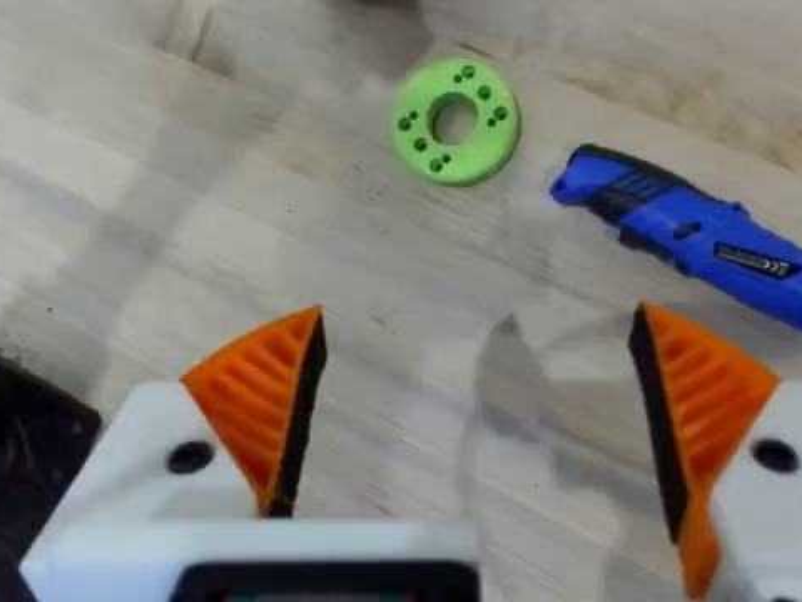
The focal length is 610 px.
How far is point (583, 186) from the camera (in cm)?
39.3
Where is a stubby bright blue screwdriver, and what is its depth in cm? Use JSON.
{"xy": [699, 231], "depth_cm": 36.8}
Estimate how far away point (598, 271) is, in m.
0.426
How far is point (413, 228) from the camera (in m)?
0.452
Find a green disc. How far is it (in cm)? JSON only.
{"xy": [453, 81], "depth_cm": 42.8}
